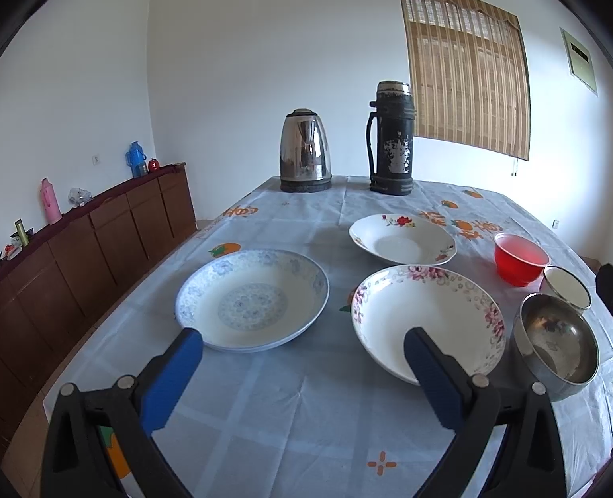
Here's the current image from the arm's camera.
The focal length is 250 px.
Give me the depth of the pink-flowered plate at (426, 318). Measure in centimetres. 24.8 centimetres, roughly.
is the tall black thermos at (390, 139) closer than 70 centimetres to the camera yes
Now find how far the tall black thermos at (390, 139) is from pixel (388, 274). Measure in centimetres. My estimate is 46.4 centimetres.
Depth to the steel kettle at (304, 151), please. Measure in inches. I'd estimate 25.8 inches.
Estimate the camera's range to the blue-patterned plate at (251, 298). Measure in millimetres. It's about 289 millimetres away.
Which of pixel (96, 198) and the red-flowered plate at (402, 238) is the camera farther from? I think pixel (96, 198).
